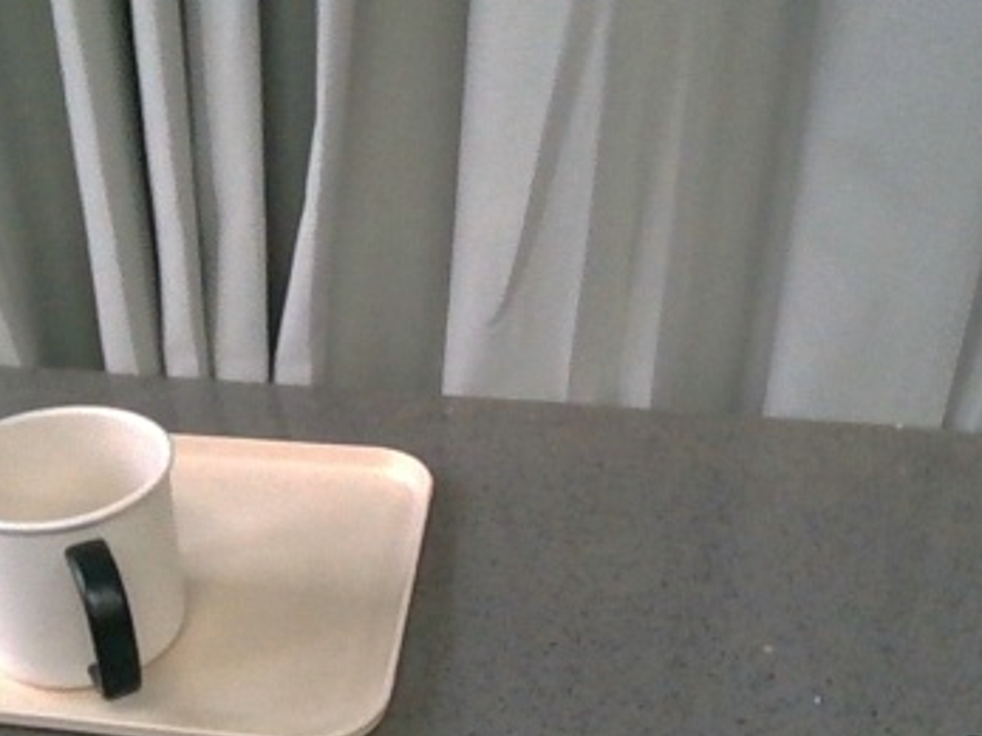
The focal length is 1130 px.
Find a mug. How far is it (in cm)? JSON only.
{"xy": [72, 578], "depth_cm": 42.9}
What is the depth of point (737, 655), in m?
0.482
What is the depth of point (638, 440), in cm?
65.2
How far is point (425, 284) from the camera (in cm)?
68.0
